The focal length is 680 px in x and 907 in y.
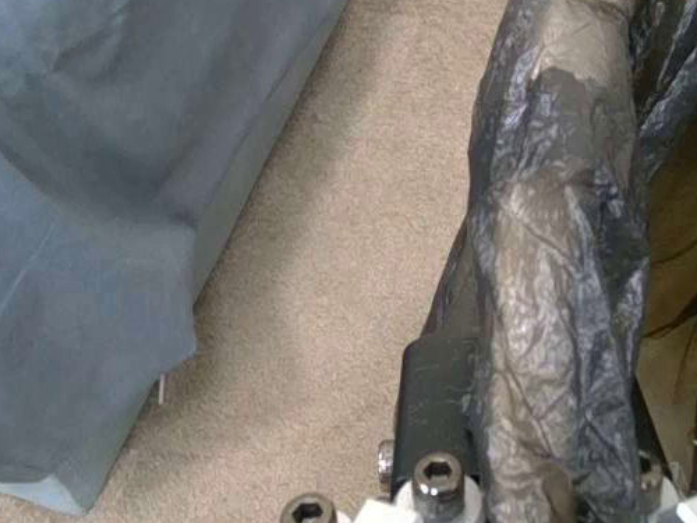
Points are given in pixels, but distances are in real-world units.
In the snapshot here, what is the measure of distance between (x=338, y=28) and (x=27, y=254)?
55.1 cm

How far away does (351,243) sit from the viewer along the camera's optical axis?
0.686 meters

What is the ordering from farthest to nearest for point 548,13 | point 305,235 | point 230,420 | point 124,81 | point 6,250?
point 305,235 → point 230,420 → point 124,81 → point 6,250 → point 548,13

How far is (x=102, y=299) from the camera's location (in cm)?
43.2

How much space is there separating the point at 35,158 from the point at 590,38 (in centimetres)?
36.3

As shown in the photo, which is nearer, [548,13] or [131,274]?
[548,13]

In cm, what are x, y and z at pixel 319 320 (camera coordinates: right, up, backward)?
(-2.5, -4.1, -64.5)

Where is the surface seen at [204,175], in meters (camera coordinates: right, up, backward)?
(-0.111, 0.051, -0.554)

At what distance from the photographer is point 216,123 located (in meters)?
0.566

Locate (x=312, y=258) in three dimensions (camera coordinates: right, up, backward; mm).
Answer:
(-33, 2, -685)

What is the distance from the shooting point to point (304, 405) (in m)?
0.602

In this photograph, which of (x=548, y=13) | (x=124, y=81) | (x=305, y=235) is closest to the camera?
(x=548, y=13)

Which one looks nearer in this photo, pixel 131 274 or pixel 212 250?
pixel 131 274

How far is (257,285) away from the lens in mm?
682

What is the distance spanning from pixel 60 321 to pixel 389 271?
0.312m

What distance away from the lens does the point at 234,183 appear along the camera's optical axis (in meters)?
0.685

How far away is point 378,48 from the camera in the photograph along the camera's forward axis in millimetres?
842

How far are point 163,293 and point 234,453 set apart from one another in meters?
0.176

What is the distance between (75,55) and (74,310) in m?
0.117

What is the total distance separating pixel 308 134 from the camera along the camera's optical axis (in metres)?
0.784

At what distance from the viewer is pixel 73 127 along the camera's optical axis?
438 mm

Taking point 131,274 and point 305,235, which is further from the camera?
point 305,235

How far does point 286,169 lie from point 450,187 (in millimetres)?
184
